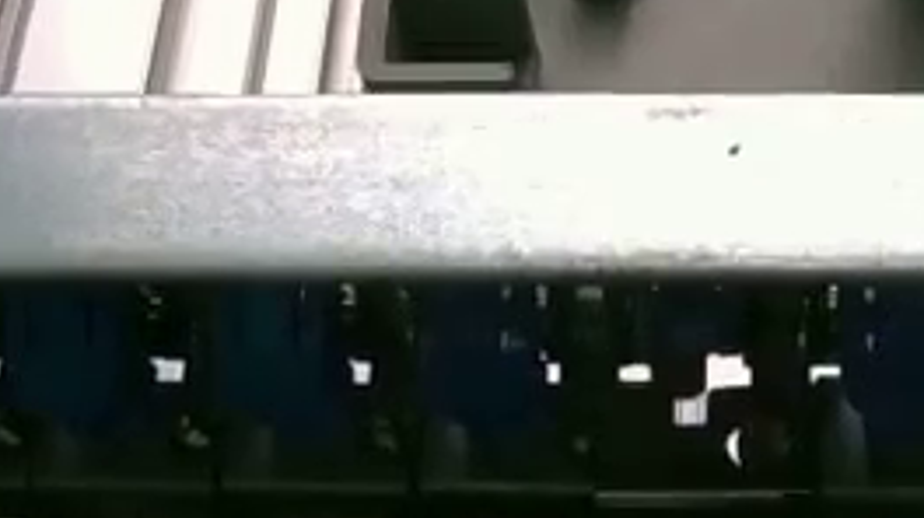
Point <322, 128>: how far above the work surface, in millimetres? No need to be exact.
approx. 168 mm
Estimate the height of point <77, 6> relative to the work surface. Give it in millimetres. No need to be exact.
approx. 0 mm
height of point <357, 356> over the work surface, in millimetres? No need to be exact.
approx. 134 mm
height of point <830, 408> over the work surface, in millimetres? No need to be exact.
approx. 129 mm
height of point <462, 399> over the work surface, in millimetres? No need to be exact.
approx. 134 mm
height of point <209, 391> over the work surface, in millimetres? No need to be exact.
approx. 132 mm
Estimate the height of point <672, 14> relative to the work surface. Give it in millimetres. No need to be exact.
approx. 0 mm
